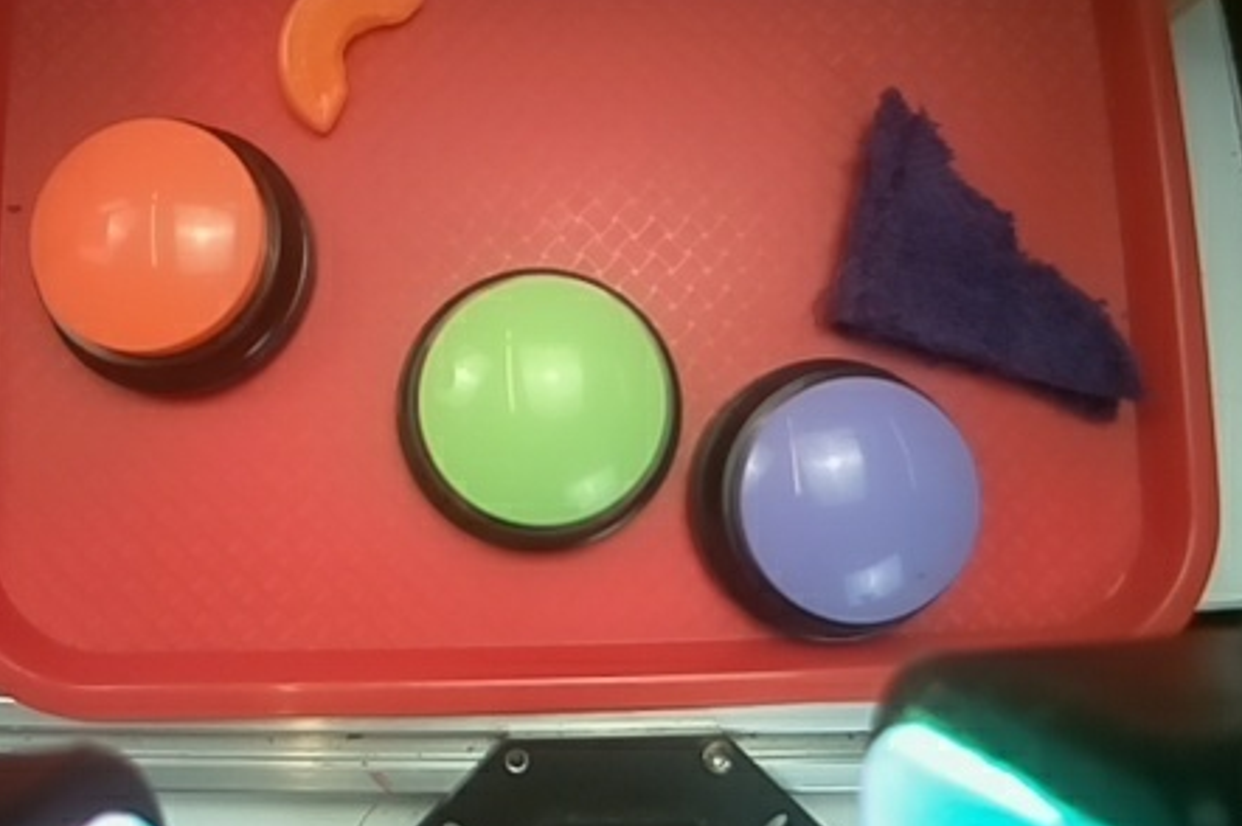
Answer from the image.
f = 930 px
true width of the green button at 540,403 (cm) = 8
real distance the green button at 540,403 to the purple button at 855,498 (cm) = 9
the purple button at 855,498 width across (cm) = 8
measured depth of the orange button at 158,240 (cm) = 26
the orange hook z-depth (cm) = 29
